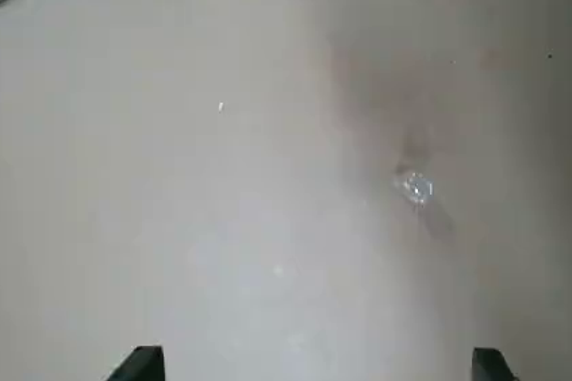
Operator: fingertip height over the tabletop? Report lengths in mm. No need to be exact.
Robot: 378 mm
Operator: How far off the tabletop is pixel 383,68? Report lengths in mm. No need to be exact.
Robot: 0 mm
